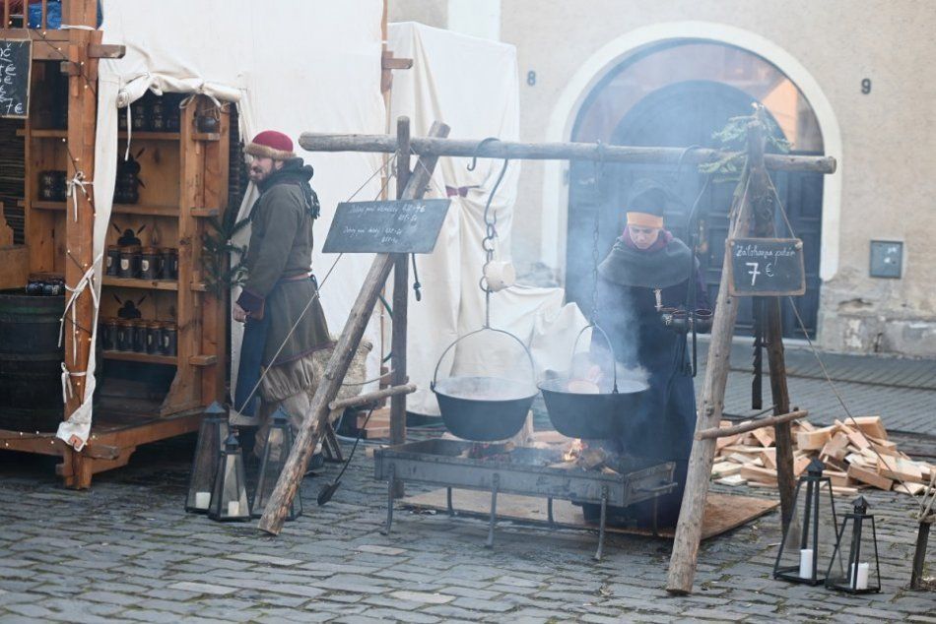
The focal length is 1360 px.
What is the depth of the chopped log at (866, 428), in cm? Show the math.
Edge pixels: (844, 422), (883, 422)
Actual size ≈ 24.2 cm
Size in the image = 883 - 844 = 39 px
Depth = focal length * actual size / size in the image = 1360 * 24.2 / 39 = 843.9 cm
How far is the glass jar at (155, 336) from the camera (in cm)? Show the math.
Edge pixels: (154, 321), (153, 354)
Actual size ≈ 19.9 cm
Size in the image = sqrt((154 - 153)^2 + (354 - 321)^2) = 33 px
Depth = focal length * actual size / size in the image = 1360 * 19.9 / 33 = 820.1 cm
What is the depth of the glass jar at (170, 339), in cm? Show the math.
Edge pixels: (169, 323), (169, 356)
Actual size ≈ 19.5 cm
Size in the image = 356 - 323 = 33 px
Depth = focal length * actual size / size in the image = 1360 * 19.5 / 33 = 803.6 cm
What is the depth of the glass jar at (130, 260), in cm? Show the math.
Edge pixels: (129, 246), (129, 278)
Actual size ≈ 19.2 cm
Size in the image = 278 - 246 = 32 px
Depth = focal length * actual size / size in the image = 1360 * 19.2 / 32 = 816.0 cm
